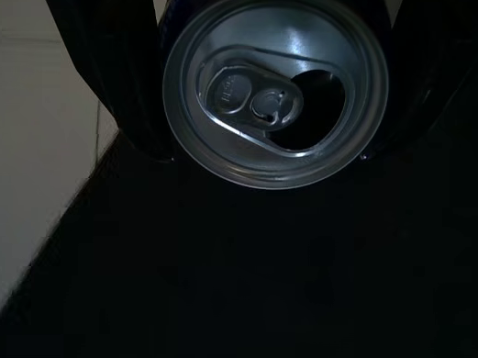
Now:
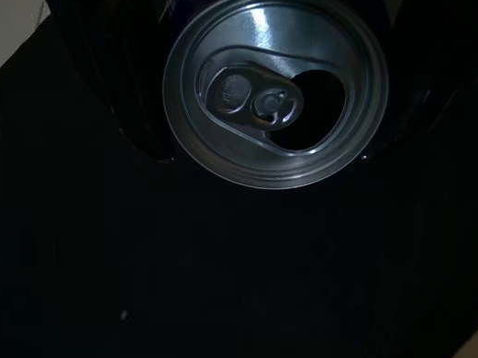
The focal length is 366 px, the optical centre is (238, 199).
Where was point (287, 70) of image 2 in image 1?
moved
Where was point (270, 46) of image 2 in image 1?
moved
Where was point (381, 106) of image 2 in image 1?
on the gripper
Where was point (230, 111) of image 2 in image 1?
moved
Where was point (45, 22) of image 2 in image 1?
[101, 155]
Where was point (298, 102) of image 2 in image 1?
on the gripper
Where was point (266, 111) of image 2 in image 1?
moved
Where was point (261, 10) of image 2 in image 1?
moved
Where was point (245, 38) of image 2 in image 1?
moved
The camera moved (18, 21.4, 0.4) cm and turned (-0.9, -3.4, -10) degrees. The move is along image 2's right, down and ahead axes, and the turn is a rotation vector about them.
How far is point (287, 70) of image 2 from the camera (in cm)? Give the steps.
Same point in image 1: it moved, so can't triangulate
Estimated depth ≈ 7.5 cm
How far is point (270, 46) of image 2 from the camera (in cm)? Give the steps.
Same point in image 1: it moved, so can't triangulate
Estimated depth ≈ 7.2 cm
